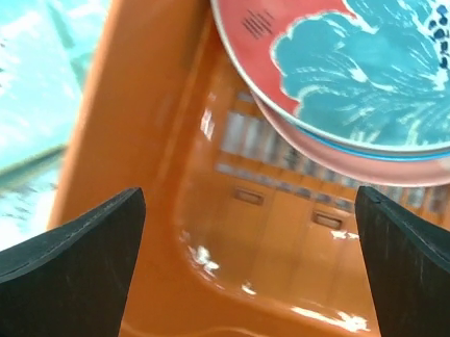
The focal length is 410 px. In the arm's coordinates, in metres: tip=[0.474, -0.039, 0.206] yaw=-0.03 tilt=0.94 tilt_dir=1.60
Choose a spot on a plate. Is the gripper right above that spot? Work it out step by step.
Plate: pixel (398, 22)
Going straight down, the gripper lands at: (277, 182)
Error right in the picture ~ 0.079 m
Error up in the picture ~ 0.097 m
Picture right, in the arm's axes = (cos(yaw), sin(yaw)) = (cos(-0.03), sin(-0.03)) = (1.000, -0.030)
Picture up, in the arm's axes = (-sin(yaw), cos(yaw)) = (0.030, 1.000)
Move = error right * picture right + error up * picture up = 0.079 * (1.000, -0.030) + 0.097 * (0.030, 1.000) = (0.082, 0.095) m
Goal = tip + move = (0.474, -0.039) + (0.082, 0.095) = (0.556, 0.056) m
Distance to move = sqrt(0.082**2 + 0.095**2) = 0.125 m
Lined up (within 0.02 m)? 0.125 >= 0.02, so no
